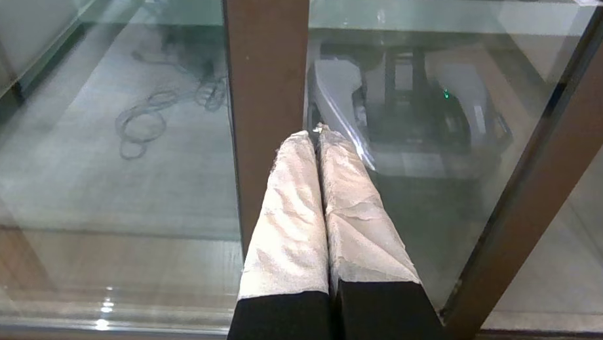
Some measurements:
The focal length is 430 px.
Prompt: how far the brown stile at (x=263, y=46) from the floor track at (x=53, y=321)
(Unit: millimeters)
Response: Approximately 905 mm.

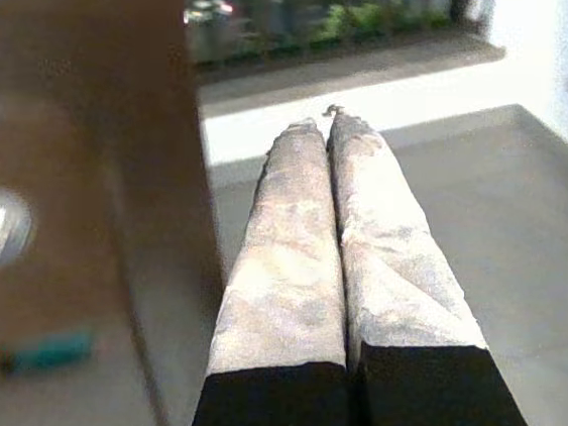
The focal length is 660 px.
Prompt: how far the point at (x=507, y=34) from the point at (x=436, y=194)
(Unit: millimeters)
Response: Approximately 681 mm.

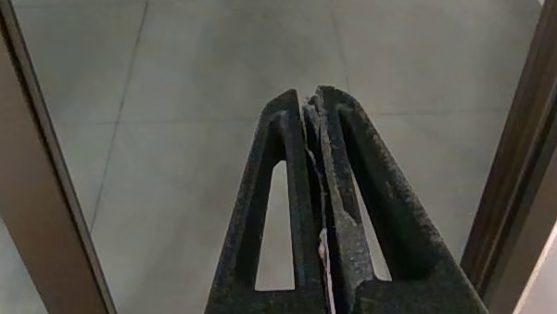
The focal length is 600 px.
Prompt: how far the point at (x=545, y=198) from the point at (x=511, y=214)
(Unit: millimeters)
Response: Approximately 88 mm.

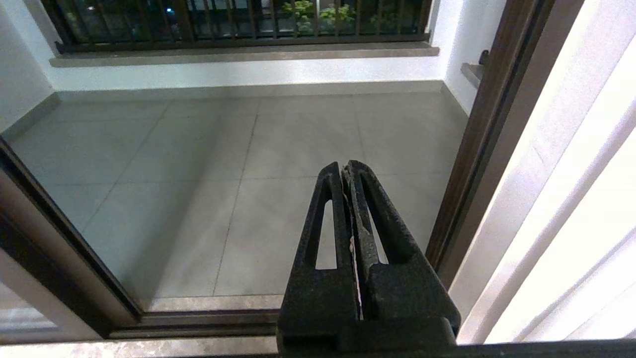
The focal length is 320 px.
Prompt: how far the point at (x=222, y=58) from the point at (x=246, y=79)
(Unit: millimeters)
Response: Approximately 176 mm.

